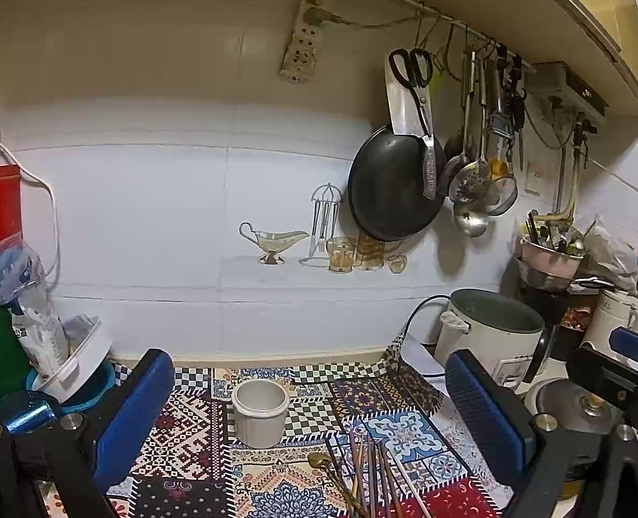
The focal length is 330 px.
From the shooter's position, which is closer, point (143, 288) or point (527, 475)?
point (527, 475)

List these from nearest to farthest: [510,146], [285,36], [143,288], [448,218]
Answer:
[285,36] → [143,288] → [510,146] → [448,218]

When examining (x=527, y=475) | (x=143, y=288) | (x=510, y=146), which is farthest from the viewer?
(x=510, y=146)

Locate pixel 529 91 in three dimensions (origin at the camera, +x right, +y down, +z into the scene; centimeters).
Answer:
(59.7, -47.1, 68.8)

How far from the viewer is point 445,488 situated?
406 millimetres

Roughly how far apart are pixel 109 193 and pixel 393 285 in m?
0.625

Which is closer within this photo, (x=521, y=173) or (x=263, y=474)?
(x=263, y=474)

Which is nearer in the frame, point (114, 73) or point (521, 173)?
point (114, 73)

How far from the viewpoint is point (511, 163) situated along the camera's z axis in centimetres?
64.6

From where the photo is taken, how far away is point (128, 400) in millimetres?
76

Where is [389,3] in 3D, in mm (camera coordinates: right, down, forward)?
(153, -536, 517)

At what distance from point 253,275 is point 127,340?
0.305 m

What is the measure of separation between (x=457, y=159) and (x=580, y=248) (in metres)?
0.419

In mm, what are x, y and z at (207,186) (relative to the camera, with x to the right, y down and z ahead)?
(-197, -130, 547)

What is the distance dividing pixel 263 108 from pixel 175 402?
0.571m

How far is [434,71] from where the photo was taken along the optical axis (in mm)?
533

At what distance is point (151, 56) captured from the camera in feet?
1.437

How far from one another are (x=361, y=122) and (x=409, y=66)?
14.9cm

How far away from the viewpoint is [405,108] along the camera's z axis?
53.4 centimetres

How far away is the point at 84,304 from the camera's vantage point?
1.720ft

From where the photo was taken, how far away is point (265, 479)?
408mm

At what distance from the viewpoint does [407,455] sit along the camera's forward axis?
1.588 ft

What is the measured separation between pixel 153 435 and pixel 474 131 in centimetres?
84.4
